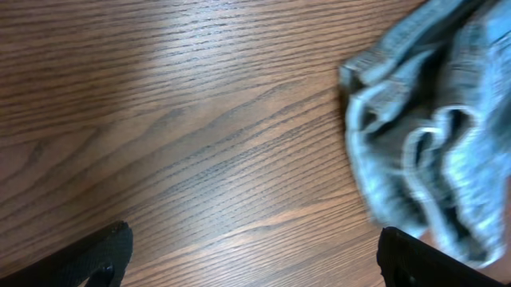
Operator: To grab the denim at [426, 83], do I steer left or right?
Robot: right
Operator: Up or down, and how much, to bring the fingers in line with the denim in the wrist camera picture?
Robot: 1.7 cm up
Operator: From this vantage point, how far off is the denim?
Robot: 24.3 cm
